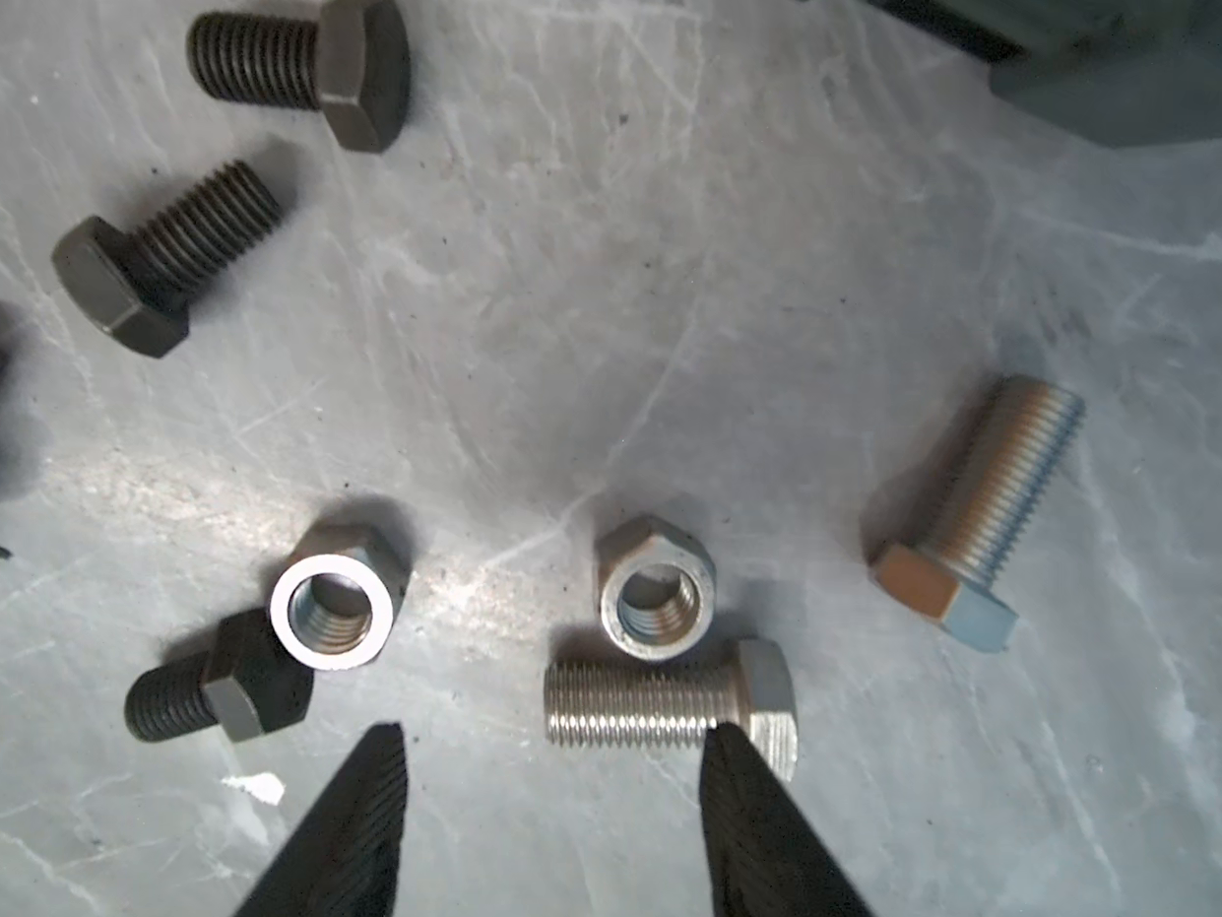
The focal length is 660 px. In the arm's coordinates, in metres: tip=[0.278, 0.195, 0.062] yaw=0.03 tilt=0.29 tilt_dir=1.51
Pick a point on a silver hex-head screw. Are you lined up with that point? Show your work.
Silver hex-head screw: at (661, 701)
Going straight down, the gripper lands at: (539, 583)
Gap right in the image ≈ 0.025 m
Gap up in the image ≈ -0.017 m
Image right, in the arm's axes = (cos(yaw), sin(yaw)) = (cos(0.03), sin(0.03)) = (1.000, 0.030)
Image up, in the arm's axes = (-sin(yaw), cos(yaw)) = (-0.030, 1.000)
Move = gap right × image right + gap up × image up = 0.025 × (1.000, 0.030) + (-0.017) × (-0.030, 1.000) = (0.026, -0.016) m
Target = tip + move = (0.278, 0.195) + (0.026, -0.016) = (0.304, 0.179) m
Length of the move = √(0.026² + (-0.016)²) = 0.031 m
Lined up (within 0.02 m)? 0.031 ≥ 0.02, so no
